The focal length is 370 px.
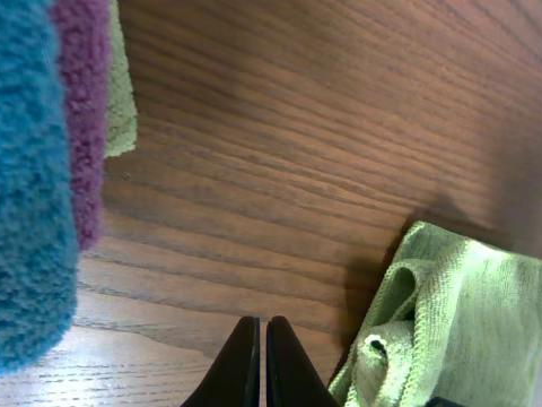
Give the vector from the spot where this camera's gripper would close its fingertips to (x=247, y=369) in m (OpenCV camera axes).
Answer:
(0.000, -0.004, -0.030)

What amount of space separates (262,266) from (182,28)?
0.107 metres

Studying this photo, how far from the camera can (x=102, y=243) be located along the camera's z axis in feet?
0.459

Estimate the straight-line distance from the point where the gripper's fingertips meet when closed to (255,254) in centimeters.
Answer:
7.7

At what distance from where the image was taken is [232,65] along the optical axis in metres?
0.147

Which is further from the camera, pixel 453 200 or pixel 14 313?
pixel 453 200

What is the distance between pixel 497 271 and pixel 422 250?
0.164ft

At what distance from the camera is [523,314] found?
0.232 meters

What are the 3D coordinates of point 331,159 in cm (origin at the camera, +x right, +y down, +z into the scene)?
(2.9, -2.1, 17.8)

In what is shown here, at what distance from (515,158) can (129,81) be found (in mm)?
239

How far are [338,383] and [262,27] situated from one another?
0.627 feet

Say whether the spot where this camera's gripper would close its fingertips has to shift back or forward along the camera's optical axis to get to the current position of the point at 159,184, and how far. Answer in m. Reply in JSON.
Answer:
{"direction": "forward", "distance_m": 0.049}

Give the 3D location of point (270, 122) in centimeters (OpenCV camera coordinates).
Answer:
(0.0, -3.5, 15.9)

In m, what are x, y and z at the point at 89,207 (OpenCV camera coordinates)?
(-0.042, 0.001, 0.084)

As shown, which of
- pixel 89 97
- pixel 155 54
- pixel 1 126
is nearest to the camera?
pixel 1 126

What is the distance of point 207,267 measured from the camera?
16.2 centimetres

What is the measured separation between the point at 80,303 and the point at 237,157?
86mm

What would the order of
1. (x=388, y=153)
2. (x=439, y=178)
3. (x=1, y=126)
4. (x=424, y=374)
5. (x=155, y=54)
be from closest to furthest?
(x=1, y=126), (x=155, y=54), (x=424, y=374), (x=388, y=153), (x=439, y=178)

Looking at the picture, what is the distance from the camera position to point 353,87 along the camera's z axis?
0.174 metres

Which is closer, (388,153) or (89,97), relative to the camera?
(89,97)

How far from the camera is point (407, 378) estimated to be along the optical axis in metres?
0.165

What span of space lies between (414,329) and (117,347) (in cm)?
13.3

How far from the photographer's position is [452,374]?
201 mm

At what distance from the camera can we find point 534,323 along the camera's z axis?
9.27 inches

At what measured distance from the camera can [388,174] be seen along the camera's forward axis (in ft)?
0.645

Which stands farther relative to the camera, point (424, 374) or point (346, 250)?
point (346, 250)

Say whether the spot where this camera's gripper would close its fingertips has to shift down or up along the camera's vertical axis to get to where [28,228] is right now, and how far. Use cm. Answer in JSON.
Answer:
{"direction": "up", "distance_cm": 3.0}
